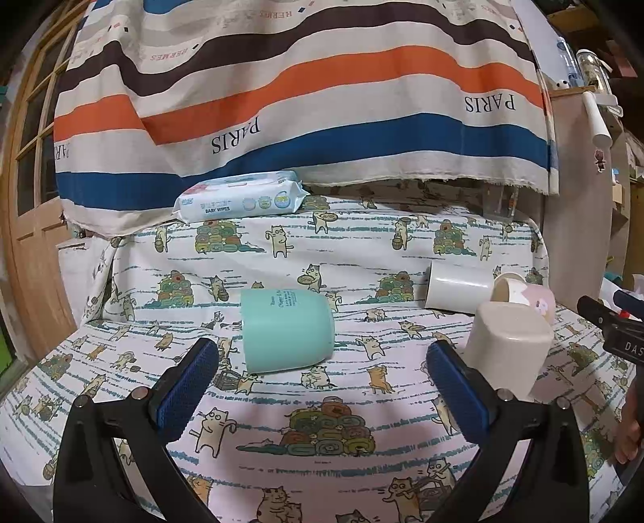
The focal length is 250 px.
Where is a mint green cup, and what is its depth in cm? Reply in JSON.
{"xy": [287, 326], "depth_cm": 22.2}
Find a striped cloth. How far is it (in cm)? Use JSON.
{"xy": [177, 93], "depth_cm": 29.6}
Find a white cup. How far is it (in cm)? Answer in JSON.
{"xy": [459, 289], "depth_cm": 34.1}
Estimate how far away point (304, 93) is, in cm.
35.3
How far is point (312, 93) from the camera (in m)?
0.352
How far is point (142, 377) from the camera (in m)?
0.216
